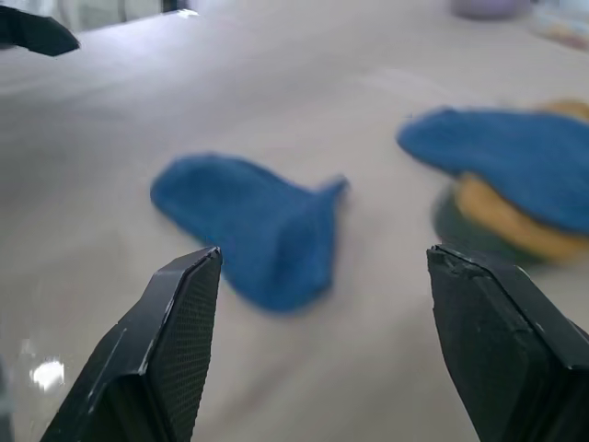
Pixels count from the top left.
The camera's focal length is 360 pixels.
Looking at the spot at pixel (448, 215) and the spot at pixel (266, 373), what sits nearer the lens is the spot at pixel (266, 373).
Looking at the spot at pixel (15, 425) and the spot at pixel (166, 353), what sits nearer the lens is the spot at pixel (166, 353).
Looking at the spot at pixel (553, 42) and the spot at pixel (356, 255), what sits nearer the lens is the spot at pixel (356, 255).
